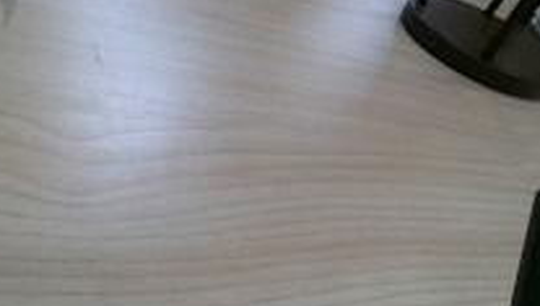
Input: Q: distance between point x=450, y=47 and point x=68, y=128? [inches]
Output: 9.9in.
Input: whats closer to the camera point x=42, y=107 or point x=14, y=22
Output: Point x=42, y=107.
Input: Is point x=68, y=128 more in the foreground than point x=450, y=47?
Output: Yes.
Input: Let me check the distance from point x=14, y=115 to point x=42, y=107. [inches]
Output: 0.4in.
